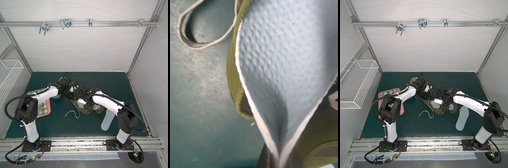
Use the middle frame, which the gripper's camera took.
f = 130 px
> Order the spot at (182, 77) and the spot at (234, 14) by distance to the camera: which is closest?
The spot at (234, 14)
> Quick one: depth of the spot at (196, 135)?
About 0.216 m
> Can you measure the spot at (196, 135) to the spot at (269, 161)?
About 0.169 m
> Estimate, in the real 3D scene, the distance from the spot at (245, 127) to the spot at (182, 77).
About 0.112 m
